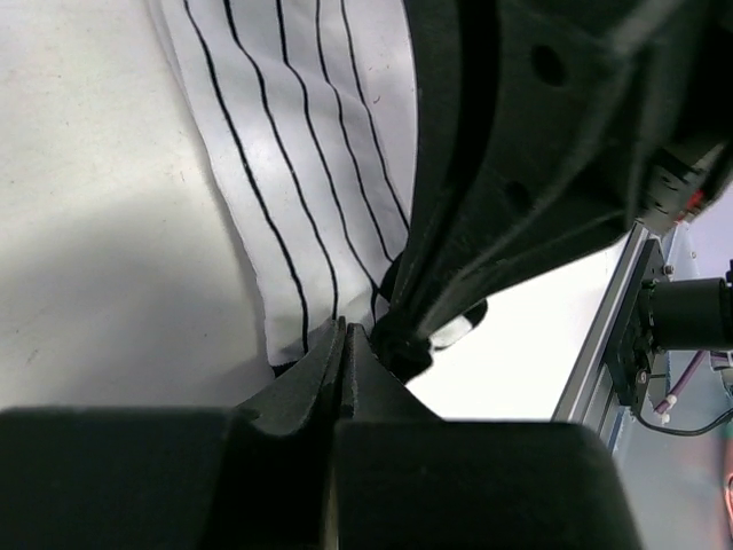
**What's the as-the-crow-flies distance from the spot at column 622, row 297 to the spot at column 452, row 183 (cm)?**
34.7 cm

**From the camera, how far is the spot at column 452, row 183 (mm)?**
112 mm

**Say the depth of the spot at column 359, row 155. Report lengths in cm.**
18.2 cm

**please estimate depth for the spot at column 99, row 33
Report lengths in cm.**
11.9 cm

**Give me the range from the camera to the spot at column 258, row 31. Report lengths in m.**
0.155 m

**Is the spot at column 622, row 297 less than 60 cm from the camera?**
yes

